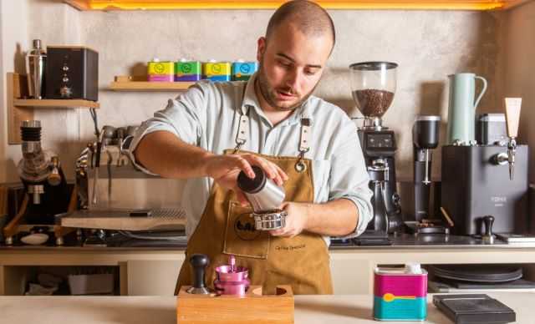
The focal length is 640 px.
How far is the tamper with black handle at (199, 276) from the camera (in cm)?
133.7
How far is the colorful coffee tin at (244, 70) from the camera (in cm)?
298.4
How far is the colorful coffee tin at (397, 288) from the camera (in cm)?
138.9
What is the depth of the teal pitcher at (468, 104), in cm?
292.6
